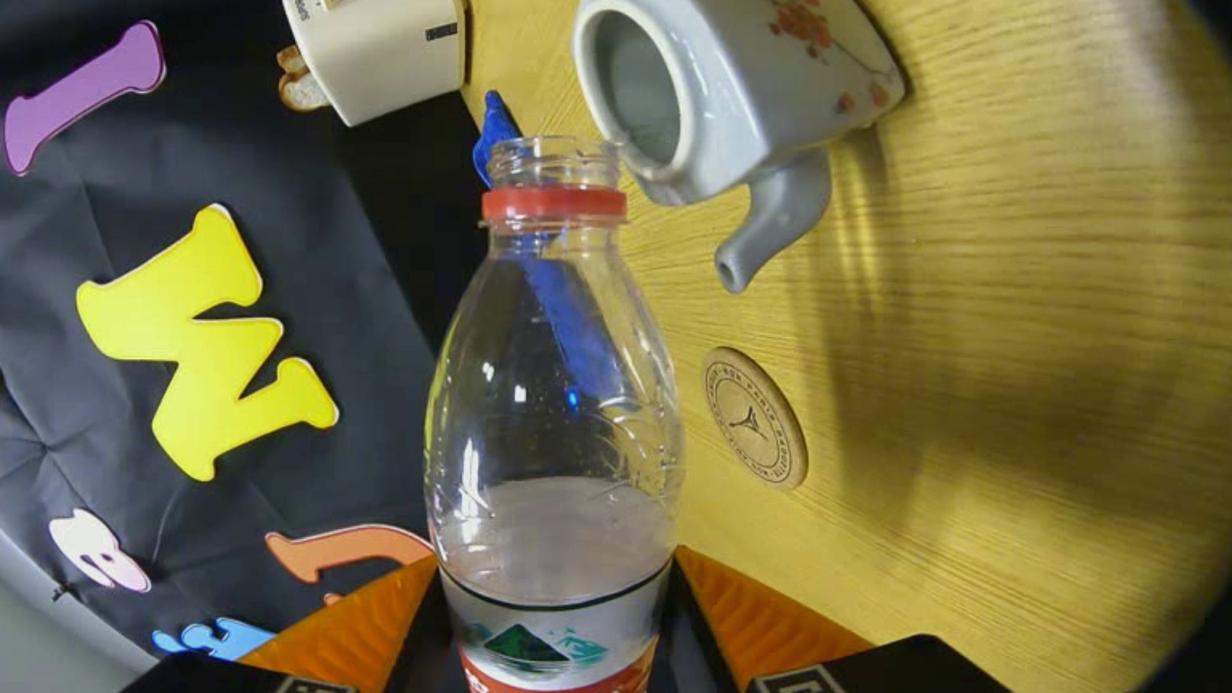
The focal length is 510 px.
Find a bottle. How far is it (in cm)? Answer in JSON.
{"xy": [552, 401], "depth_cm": 9.0}
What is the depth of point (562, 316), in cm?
9.2
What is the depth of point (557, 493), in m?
0.091
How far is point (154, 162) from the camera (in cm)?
45.9
